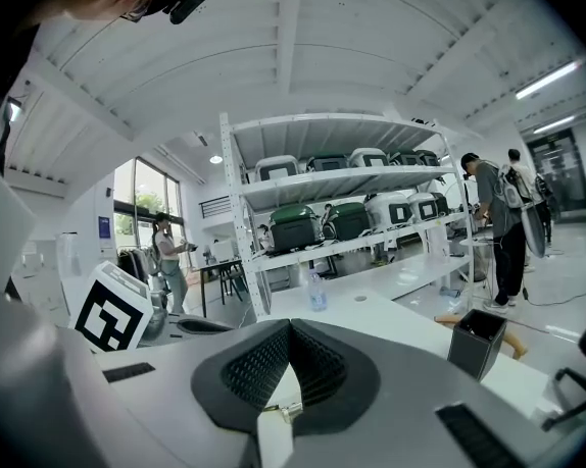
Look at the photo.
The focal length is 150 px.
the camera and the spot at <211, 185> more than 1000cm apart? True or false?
False.
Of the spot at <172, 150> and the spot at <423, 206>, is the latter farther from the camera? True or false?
False.
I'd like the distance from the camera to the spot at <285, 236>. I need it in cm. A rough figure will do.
About 91cm.
